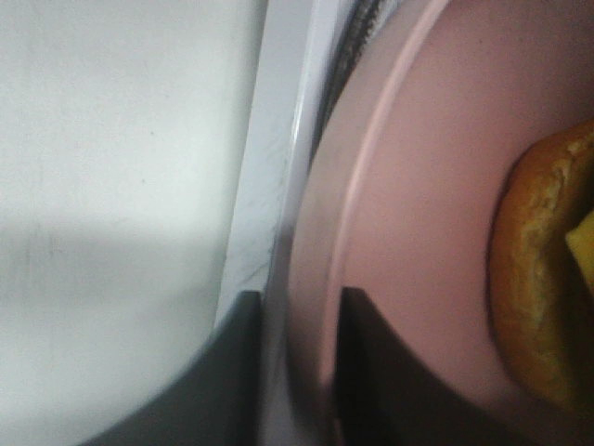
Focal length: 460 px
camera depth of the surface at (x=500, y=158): 15.1 centimetres
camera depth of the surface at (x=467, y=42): 13.5 centimetres
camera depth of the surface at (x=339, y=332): 10.4 centimetres
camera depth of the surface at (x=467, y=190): 14.7 centimetres
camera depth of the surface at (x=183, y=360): 16.0 centimetres
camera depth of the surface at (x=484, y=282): 15.4 centimetres
